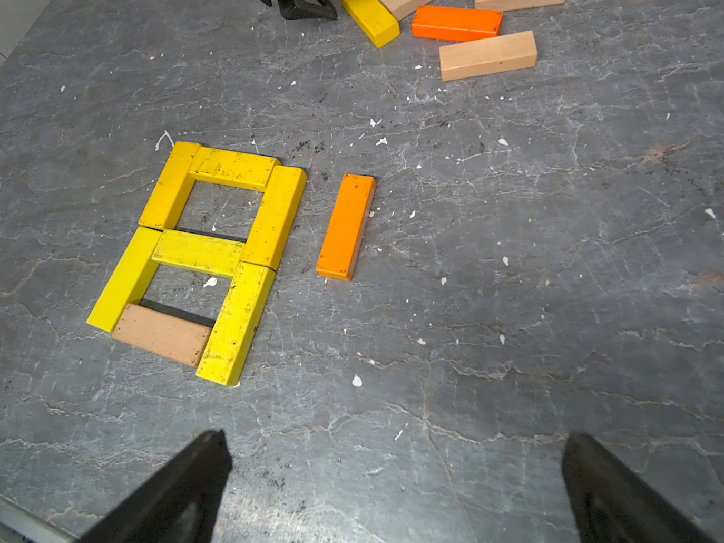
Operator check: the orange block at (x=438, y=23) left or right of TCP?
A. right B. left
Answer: A.
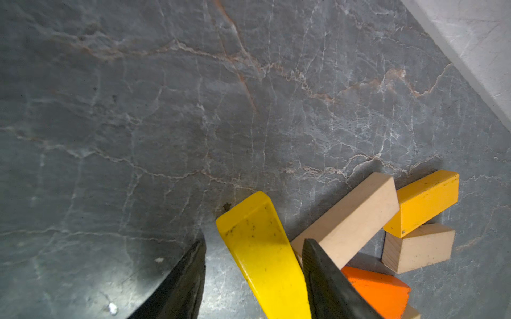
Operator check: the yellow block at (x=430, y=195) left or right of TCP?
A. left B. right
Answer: B.
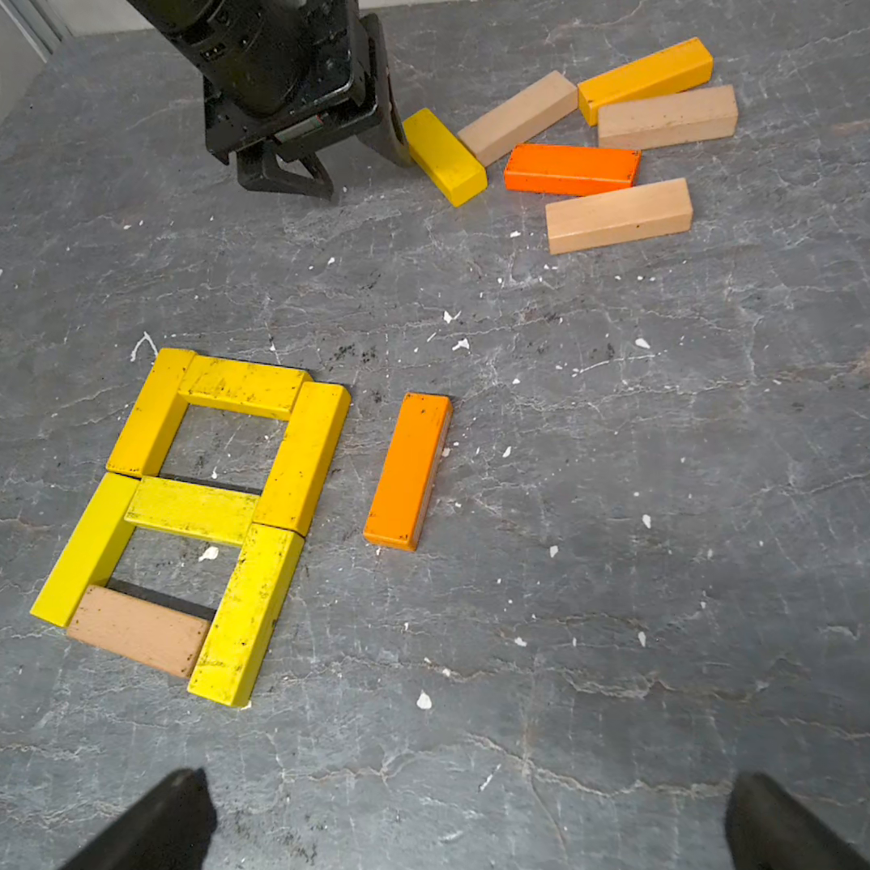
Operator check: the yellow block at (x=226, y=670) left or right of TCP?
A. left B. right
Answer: A.
